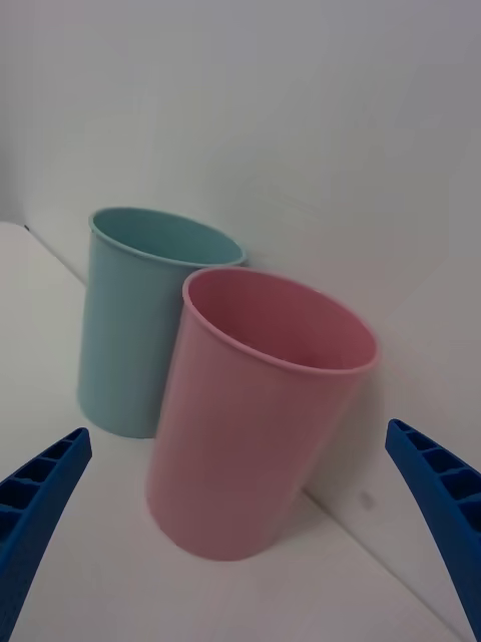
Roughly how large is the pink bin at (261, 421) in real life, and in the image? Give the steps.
True size ≈ 26.5 cm
Edges: (236, 560), (288, 280)
Size in the image = sqrt((288 - 236)^2 + (560 - 280)^2) = 285 px
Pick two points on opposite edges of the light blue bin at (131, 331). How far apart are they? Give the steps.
True size ≈ 25.6 cm
Edges: (80, 407), (180, 216)
Size in the image = sqrt((180 - 80)^2 + (407 - 216)^2) = 216 px
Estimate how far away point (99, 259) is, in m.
0.369
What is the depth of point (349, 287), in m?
0.380
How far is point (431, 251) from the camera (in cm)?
32.7
